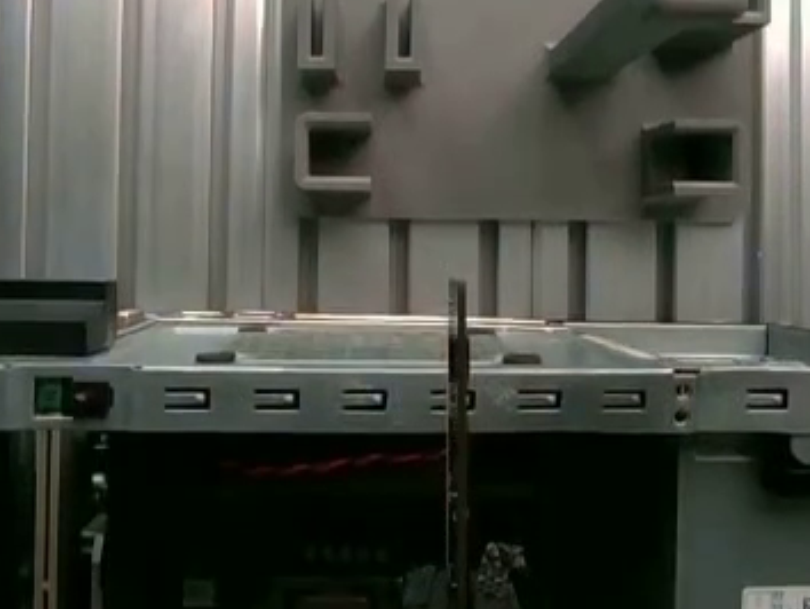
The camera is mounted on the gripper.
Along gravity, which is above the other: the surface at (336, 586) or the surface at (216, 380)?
The surface at (216, 380).

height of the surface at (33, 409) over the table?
About 169 mm.

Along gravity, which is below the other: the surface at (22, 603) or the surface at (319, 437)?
The surface at (22, 603).

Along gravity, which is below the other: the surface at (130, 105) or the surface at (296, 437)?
The surface at (130, 105).

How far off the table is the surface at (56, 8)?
About 0 mm.

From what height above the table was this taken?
About 397 mm.

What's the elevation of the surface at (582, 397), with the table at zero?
About 168 mm.

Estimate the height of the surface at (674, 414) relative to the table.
About 167 mm.

